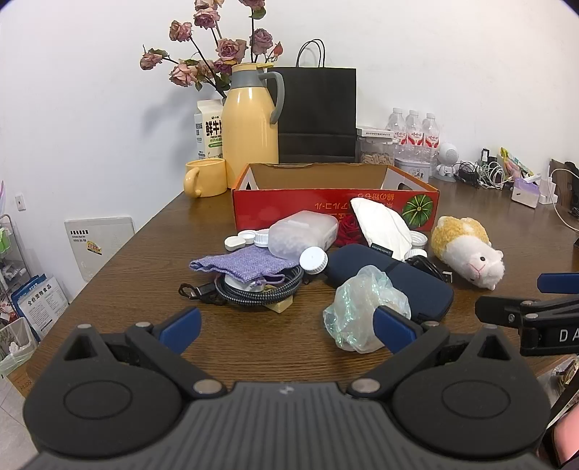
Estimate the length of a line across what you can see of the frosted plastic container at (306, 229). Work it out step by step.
True size: about 9.9 cm
Edges: (269, 250), (337, 220)
Size in pixels = sqrt((337 - 269)^2 + (250 - 220)^2) = 74 px
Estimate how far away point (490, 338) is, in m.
0.07
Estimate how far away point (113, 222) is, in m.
0.95
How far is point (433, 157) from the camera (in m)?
0.79
